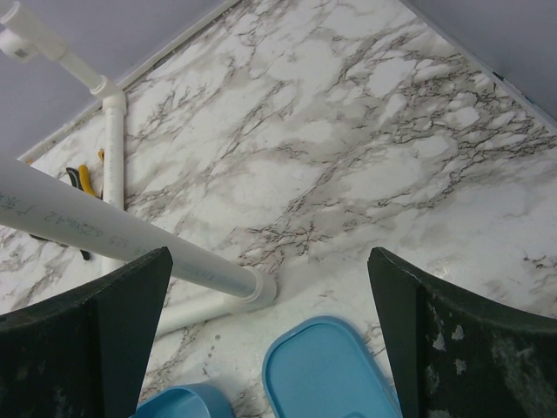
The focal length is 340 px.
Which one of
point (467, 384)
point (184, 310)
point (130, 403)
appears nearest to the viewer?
point (467, 384)

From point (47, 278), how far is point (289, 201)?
370 mm

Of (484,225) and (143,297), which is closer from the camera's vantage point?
(143,297)

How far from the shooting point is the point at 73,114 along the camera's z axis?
598 millimetres

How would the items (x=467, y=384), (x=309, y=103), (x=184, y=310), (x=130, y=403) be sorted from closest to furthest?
(x=467, y=384) → (x=130, y=403) → (x=184, y=310) → (x=309, y=103)

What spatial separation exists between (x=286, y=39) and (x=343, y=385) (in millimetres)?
421

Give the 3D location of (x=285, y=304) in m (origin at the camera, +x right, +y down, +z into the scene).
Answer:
(0.005, 0.092, 0.338)

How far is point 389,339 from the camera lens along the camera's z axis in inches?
4.74

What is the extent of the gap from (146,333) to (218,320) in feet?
0.811

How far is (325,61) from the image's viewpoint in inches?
16.69

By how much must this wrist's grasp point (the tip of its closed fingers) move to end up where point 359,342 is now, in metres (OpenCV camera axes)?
(0.073, 0.094, 0.145)

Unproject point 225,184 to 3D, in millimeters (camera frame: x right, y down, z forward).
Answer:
(-67, -33, 416)

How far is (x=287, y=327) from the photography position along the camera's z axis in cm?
32.9

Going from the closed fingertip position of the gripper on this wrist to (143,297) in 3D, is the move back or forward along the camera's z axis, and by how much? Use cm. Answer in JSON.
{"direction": "back", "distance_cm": 2.8}

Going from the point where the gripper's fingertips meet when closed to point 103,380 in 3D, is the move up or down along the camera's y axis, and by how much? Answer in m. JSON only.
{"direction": "down", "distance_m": 0.028}

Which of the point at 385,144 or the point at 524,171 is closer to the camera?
the point at 524,171

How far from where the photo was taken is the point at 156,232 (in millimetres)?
189

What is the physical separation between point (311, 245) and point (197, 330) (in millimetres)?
153

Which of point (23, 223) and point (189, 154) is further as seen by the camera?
point (189, 154)

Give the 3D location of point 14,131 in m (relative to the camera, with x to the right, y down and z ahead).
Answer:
(-0.463, -0.138, 0.584)

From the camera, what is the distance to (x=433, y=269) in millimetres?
299

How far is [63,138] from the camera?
590 millimetres

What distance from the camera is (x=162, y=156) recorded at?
1.556 feet

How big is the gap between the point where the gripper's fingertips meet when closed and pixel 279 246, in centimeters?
21.4

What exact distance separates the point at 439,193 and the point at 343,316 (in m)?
0.146

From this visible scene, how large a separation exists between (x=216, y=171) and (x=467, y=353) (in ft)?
1.267

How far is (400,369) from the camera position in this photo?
110 mm
